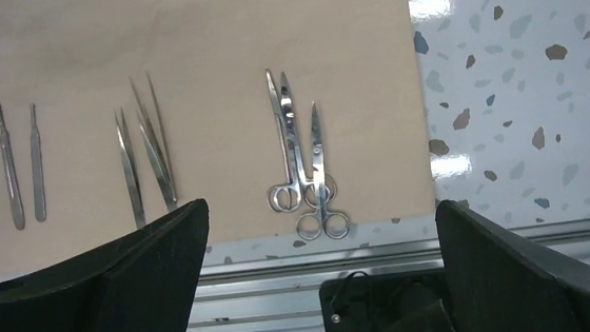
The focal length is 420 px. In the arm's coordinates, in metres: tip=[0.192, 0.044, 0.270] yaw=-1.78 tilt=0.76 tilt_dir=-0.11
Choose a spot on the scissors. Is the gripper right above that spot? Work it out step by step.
Scissors: pixel (334, 222)
Going straight down, the gripper lands at: (348, 147)
Gap right in the picture ~ -0.015 m
Gap up in the picture ~ -0.076 m
Picture right, in the arm's axes = (cos(yaw), sin(yaw)) = (cos(-1.78), sin(-1.78)) = (-0.208, -0.978)
Picture up, in the arm's axes = (-sin(yaw), cos(yaw)) = (0.978, -0.208)
Move = gap right * picture right + gap up * picture up = -0.015 * (-0.208, -0.978) + (-0.076) * (0.978, -0.208) = (-0.071, 0.030) m
Target = tip + move = (0.192, 0.044) + (-0.071, 0.030) = (0.121, 0.074) m
Distance to move = sqrt((-0.071)**2 + 0.030**2) = 0.077 m
Lined up (within 0.02 m)? 0.077 >= 0.02, so no
